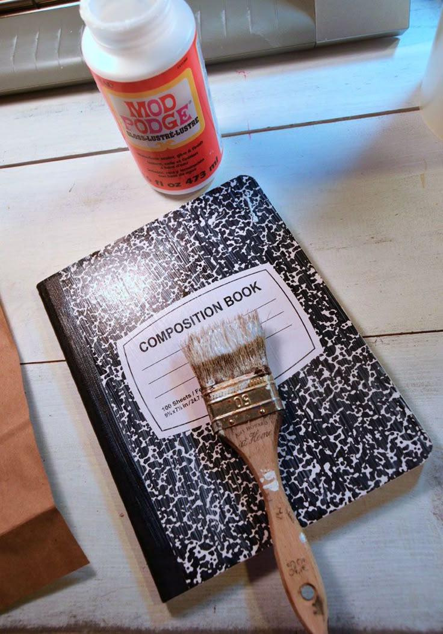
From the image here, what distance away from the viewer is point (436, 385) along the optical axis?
39 centimetres

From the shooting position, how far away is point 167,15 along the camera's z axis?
1.03 ft

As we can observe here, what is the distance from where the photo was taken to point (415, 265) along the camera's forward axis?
42cm

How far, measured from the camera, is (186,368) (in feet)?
1.33

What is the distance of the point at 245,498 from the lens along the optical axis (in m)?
0.36

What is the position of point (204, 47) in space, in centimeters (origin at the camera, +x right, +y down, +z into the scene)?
(-2, -29, 49)

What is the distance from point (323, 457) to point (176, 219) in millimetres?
258

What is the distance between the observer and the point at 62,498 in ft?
1.30

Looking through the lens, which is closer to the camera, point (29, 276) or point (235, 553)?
point (235, 553)

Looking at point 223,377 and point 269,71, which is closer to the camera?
point 223,377

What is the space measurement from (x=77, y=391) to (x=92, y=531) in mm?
122

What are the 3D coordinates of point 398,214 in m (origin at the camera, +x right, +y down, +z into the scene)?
(0.17, -0.10, 0.44)

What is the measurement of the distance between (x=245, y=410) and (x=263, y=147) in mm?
290

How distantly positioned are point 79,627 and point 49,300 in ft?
0.92

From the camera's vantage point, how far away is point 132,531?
383 millimetres

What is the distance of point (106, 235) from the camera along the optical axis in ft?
1.56

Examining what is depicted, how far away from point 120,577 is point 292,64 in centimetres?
54

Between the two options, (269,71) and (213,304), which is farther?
(269,71)

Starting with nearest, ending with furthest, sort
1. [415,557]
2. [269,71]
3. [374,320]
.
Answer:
1. [415,557]
2. [374,320]
3. [269,71]

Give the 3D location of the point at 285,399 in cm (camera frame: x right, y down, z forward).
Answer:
(5, 7, 39)

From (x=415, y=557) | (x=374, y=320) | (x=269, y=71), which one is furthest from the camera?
(x=269, y=71)

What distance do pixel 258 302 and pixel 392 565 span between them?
23cm

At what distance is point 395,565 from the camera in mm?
348
